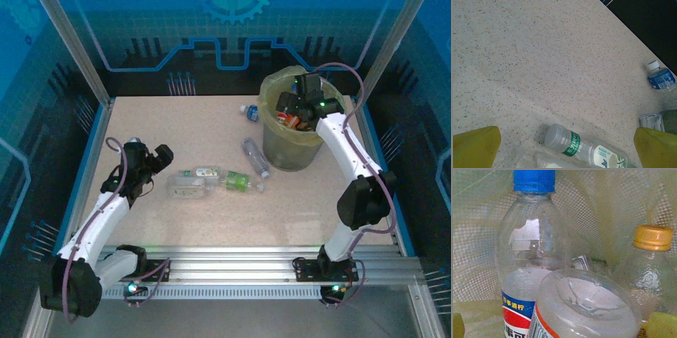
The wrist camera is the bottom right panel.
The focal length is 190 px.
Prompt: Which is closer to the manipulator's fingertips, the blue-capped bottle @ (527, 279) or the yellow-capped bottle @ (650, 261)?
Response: blue-capped bottle

